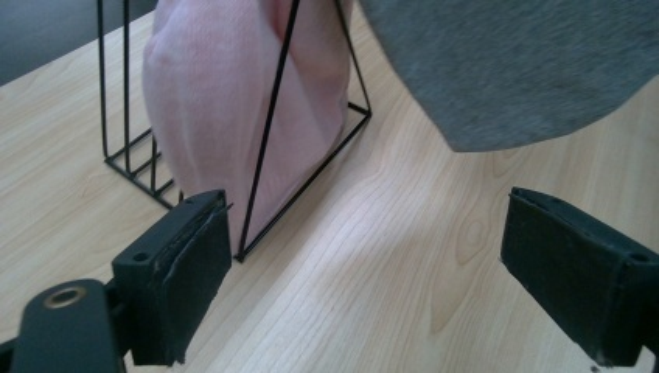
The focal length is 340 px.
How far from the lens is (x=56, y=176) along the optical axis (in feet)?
0.928

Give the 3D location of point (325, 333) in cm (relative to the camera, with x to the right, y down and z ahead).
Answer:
(-0.3, 9.7, 22.2)

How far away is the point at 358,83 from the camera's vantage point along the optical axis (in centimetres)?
36.8

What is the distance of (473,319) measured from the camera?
231 mm

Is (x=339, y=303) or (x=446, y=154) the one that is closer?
(x=339, y=303)

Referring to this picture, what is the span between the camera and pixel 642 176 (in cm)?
31.2

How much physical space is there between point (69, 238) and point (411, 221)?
0.263 m

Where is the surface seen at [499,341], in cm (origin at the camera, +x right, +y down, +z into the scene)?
(11.3, 10.3, 22.3)

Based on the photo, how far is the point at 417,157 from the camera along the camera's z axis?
0.313 m

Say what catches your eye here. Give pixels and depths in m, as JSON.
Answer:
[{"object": "pink cloth", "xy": [233, 100], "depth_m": 0.155}, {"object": "rack", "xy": [266, 135], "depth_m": 0.194}]

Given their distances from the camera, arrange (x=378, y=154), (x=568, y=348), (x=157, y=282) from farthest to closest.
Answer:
1. (x=378, y=154)
2. (x=568, y=348)
3. (x=157, y=282)

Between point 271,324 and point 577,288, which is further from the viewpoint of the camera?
point 271,324

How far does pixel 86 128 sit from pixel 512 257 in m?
0.365

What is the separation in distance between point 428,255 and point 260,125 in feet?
0.523

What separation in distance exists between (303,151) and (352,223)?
0.231ft

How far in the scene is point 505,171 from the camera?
0.308 m

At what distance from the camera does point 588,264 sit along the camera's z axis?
2.68 inches

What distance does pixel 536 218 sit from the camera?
8.2 centimetres
